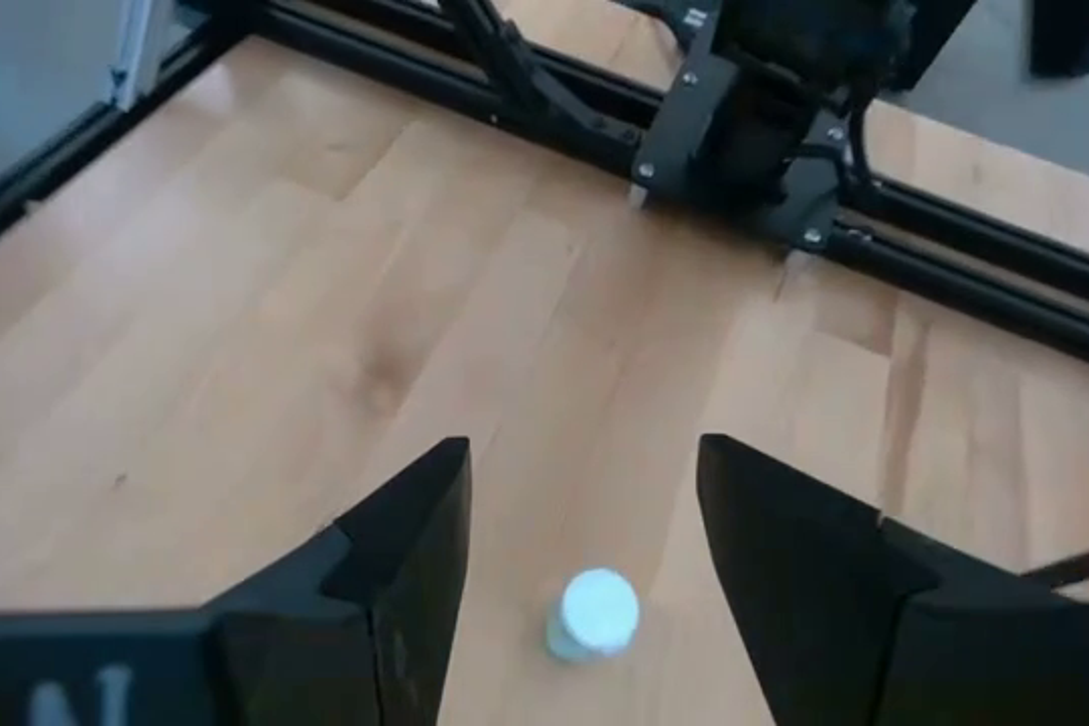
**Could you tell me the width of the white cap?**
2.7 centimetres

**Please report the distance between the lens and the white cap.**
22.2 centimetres

